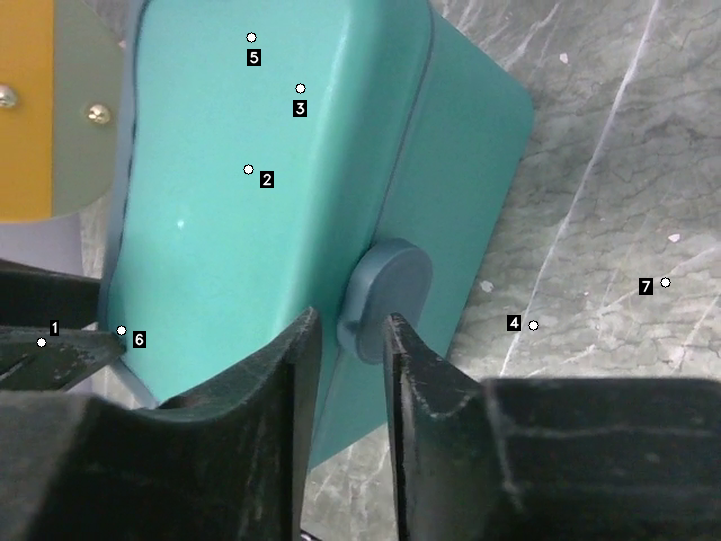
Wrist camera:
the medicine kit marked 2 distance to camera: 15.5 cm.
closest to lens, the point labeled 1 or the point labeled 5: The point labeled 5.
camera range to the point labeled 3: 13.6 cm.
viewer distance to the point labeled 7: 21.1 cm.
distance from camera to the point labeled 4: 25.2 cm.
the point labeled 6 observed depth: 22.6 cm.
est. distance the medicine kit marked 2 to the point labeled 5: 4.4 cm.
